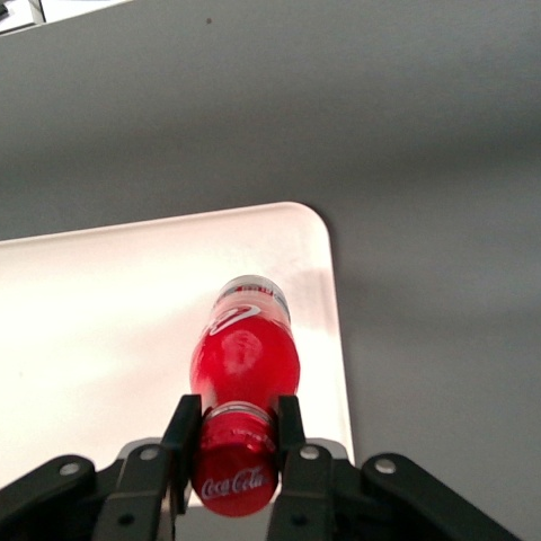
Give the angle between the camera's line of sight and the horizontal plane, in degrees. 83
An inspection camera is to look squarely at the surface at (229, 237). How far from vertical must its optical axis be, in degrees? 1
